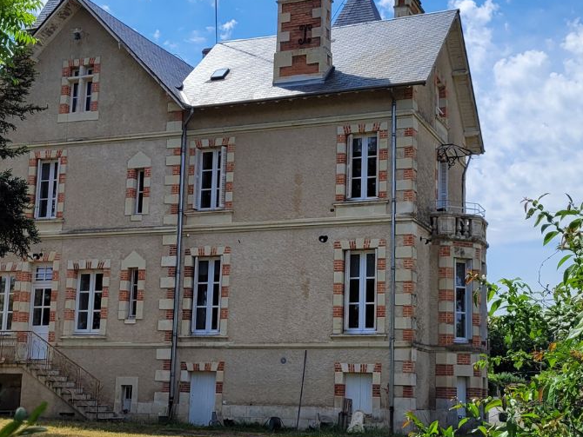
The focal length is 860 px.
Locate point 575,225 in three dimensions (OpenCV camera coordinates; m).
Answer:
(1.39, 0.03, 4.20)

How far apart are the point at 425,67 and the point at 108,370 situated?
11245mm

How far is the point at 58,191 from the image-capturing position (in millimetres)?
24054

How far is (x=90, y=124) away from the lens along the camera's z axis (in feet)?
78.9

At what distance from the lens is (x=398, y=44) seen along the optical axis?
22682 mm

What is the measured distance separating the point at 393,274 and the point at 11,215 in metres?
8.62

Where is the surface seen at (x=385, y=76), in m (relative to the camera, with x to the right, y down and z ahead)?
(2.30, -3.46, 20.89)

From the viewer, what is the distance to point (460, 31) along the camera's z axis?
24064 mm

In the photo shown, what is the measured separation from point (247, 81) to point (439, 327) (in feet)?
27.2

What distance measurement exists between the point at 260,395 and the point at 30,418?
18913mm

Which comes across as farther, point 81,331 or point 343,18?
point 343,18

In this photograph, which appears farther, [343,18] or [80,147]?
[343,18]

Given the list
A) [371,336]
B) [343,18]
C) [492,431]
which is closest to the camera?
[492,431]

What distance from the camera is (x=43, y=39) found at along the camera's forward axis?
24.8 meters

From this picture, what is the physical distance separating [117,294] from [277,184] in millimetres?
5250

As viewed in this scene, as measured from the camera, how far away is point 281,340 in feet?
69.0

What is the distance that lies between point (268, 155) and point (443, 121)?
204 inches

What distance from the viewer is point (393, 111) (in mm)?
20760

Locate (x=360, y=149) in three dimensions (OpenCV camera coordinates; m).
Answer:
(1.71, -1.70, 21.24)

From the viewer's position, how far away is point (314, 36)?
2236cm

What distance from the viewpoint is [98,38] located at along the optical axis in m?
24.2

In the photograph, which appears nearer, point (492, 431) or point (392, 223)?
point (492, 431)

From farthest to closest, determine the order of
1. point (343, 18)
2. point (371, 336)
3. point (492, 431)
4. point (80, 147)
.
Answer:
1. point (343, 18)
2. point (80, 147)
3. point (371, 336)
4. point (492, 431)
